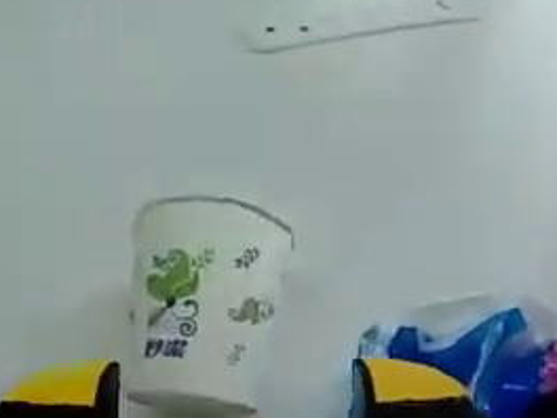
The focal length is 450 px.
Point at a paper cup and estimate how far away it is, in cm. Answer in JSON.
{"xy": [207, 307], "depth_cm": 15.4}
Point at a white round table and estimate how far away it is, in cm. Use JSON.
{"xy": [456, 153], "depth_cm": 29.0}
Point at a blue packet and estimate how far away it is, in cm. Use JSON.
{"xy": [461, 364], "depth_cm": 14.3}
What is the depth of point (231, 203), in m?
0.181
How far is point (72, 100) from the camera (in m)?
0.354
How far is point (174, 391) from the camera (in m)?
0.137
